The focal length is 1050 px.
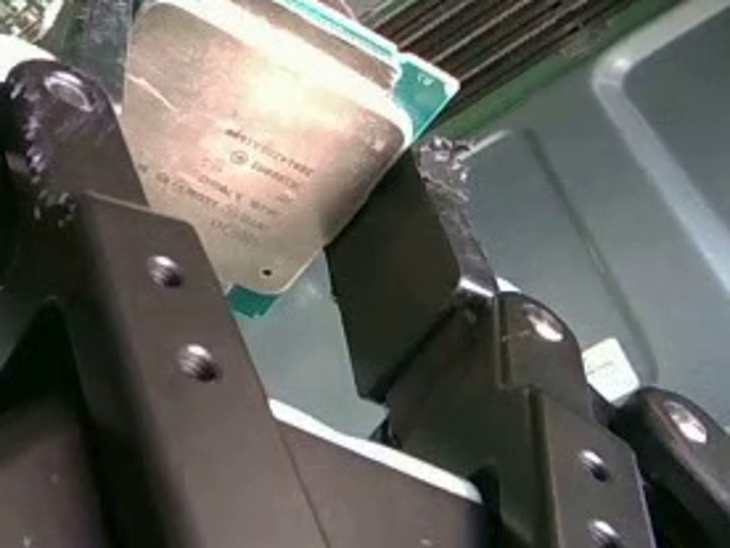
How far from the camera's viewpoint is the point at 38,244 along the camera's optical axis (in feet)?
0.305

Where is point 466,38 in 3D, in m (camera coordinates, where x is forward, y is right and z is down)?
(0.309, 0.029, -0.069)

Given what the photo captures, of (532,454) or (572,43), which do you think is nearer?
(532,454)

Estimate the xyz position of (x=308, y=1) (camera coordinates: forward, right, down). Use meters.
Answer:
(0.141, -0.008, -0.037)

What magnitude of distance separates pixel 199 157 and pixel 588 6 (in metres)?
0.194

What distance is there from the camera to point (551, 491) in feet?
0.314

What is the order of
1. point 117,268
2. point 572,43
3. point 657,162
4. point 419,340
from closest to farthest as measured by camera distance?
point 117,268
point 419,340
point 657,162
point 572,43

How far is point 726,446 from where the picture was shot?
0.122 m

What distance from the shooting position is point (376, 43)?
13.7 cm

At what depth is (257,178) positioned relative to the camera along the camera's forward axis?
0.148 m

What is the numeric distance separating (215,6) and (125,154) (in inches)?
1.54

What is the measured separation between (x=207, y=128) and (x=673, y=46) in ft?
0.674

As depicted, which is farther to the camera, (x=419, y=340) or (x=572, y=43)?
(x=572, y=43)

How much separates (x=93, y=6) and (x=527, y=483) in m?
0.081

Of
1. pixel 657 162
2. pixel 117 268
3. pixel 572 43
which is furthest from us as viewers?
pixel 572 43

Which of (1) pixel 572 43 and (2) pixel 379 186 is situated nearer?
(2) pixel 379 186

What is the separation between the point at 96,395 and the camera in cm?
7.8

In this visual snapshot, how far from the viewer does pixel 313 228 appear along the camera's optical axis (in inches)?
6.09

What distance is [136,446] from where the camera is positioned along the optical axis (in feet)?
0.238

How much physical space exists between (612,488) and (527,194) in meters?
0.202

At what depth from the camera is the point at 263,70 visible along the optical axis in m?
0.138

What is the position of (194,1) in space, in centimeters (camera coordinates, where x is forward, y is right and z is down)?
(13.4, -2.2, -3.6)

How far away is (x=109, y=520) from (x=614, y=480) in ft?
0.163
